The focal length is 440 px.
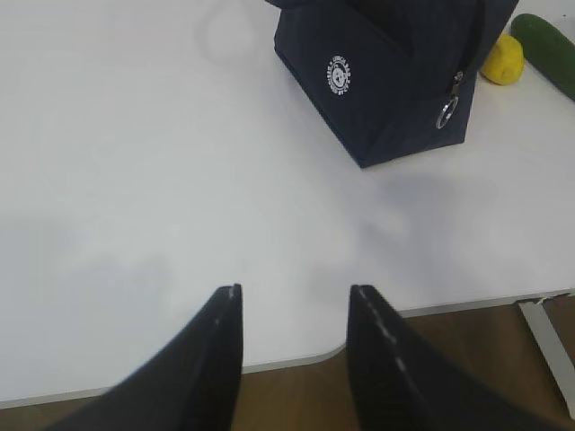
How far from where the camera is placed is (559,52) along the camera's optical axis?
47.3cm

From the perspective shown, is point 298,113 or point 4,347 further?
point 298,113

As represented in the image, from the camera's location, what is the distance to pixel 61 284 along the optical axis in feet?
0.95

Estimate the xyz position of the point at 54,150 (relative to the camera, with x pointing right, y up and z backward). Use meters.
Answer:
(-0.187, 0.042, -0.353)

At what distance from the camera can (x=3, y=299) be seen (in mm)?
278

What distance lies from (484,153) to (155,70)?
320mm

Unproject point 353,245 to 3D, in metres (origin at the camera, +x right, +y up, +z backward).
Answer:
(0.048, -0.032, -0.333)

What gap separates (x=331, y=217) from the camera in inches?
13.65

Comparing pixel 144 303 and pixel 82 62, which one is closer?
pixel 144 303

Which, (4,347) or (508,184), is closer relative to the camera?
(4,347)

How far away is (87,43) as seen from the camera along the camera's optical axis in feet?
1.43

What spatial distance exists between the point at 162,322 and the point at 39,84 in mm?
255

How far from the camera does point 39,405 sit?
25.0 cm

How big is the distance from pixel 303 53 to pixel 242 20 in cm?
12.3

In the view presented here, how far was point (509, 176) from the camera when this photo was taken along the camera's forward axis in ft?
1.31

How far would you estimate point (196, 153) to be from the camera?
0.37 meters

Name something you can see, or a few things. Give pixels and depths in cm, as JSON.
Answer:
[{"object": "lunch bag", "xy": [395, 73], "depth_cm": 31.7}]

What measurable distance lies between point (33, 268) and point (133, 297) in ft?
0.23
